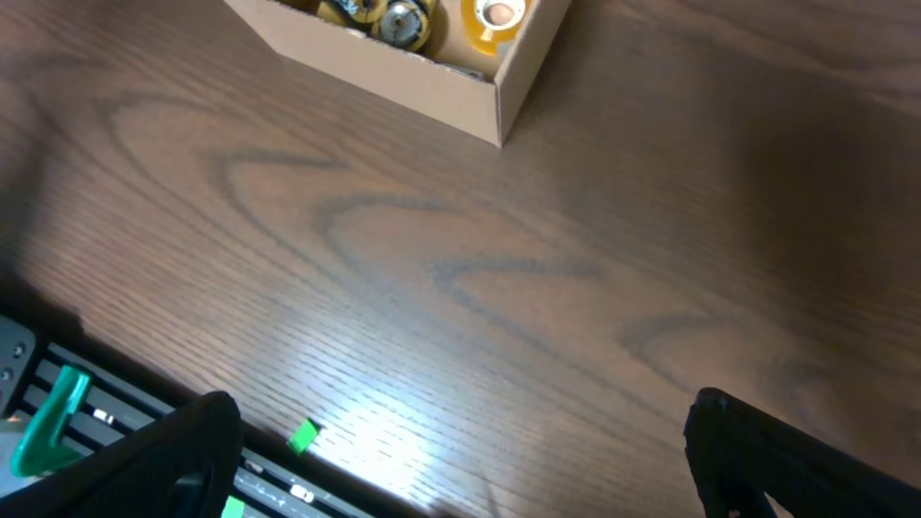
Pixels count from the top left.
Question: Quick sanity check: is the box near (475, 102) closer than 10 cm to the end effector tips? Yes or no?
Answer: no

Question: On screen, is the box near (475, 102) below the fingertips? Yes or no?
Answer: no

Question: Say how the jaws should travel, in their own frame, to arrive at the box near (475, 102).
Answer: right 1.0 cm; up 4.0 cm; forward 21.0 cm

